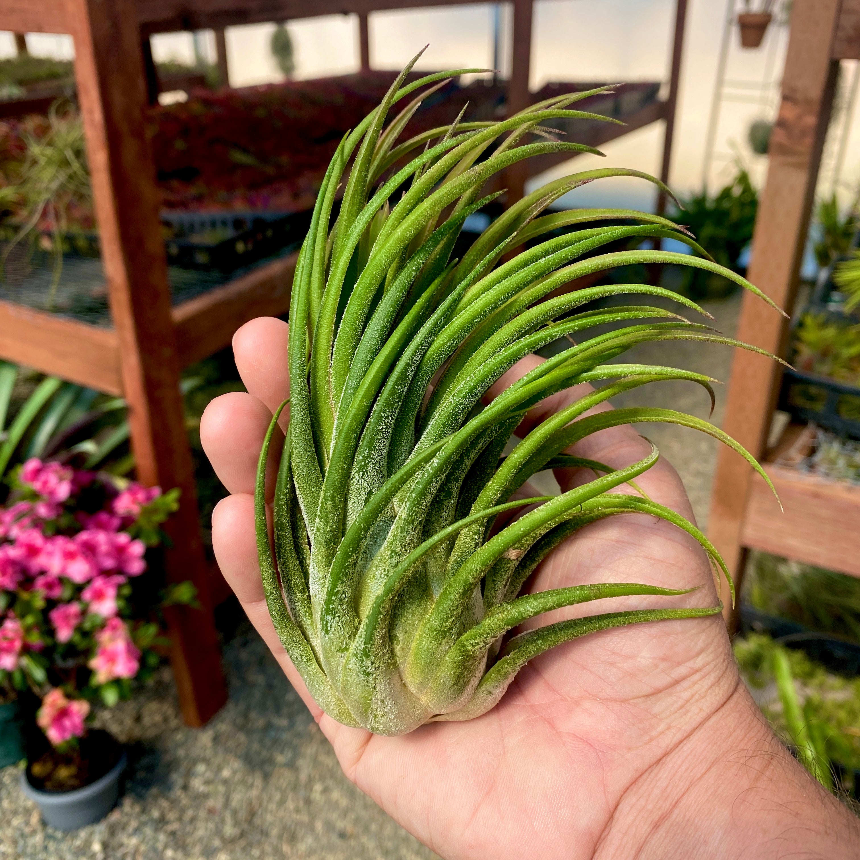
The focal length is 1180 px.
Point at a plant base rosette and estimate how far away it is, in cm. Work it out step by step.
Position in the image: (431, 427)
Edge pixels: (395, 732), (513, 118)
Span in pixels = sqrt((513 - 395)**2 + (732 - 118)**2) = 625 px
True span ~ 14.0 cm
Distance from the camera = focal length * true span / span in pixels = 1180 * 14.0 / 625 = 26.4 cm
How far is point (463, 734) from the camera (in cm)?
28.9
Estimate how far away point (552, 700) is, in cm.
28.5
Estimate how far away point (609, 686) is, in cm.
28.1
